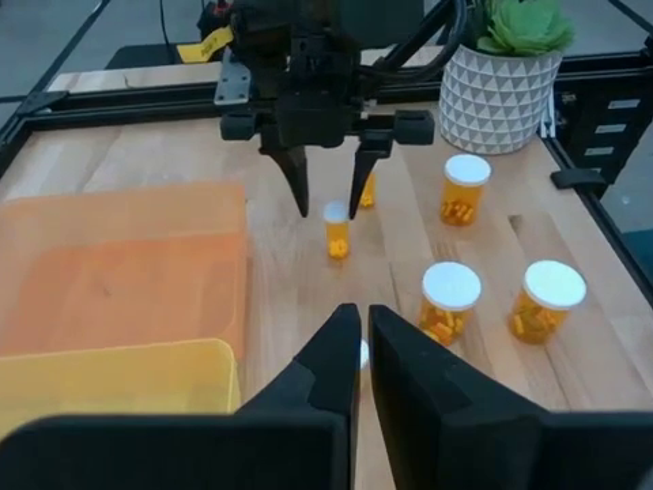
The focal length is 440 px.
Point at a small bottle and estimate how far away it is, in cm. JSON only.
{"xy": [553, 294], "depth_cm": 33.5}
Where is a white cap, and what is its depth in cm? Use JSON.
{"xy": [452, 283], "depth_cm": 34.7}
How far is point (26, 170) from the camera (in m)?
0.58
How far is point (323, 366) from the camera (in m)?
0.07
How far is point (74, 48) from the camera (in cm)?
288.2
